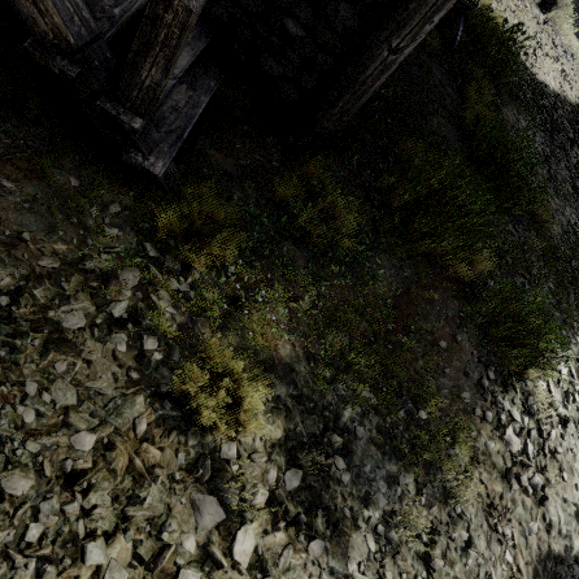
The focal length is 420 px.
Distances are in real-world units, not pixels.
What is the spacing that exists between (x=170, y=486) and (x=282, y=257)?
258 cm

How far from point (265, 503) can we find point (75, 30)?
3922 millimetres

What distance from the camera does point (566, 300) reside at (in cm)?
812

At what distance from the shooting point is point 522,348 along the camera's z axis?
17.9 feet

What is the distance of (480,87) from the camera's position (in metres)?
9.31

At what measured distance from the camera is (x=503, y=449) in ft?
17.0

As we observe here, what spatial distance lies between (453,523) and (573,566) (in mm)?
2116

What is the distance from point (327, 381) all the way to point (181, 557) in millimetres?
2145

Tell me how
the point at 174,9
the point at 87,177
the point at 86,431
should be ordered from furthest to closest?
the point at 87,177 → the point at 174,9 → the point at 86,431

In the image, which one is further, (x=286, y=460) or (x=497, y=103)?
(x=497, y=103)

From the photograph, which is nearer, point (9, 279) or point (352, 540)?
point (9, 279)

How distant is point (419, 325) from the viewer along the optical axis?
5.19 m

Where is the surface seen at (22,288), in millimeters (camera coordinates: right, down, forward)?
(-1950, 0, 2844)

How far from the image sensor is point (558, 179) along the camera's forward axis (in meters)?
10.4

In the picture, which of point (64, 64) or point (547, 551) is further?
point (547, 551)

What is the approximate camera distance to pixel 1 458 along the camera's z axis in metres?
2.32

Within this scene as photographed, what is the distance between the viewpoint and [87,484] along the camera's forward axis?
2.55m

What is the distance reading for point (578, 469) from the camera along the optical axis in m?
6.06

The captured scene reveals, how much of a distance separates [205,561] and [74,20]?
160 inches

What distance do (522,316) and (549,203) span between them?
4514 millimetres

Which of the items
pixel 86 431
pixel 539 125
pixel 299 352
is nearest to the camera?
pixel 86 431

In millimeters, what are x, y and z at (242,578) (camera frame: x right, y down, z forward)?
(-356, 2141, 2898)

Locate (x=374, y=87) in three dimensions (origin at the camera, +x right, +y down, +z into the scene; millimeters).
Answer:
(976, -2385, 5303)
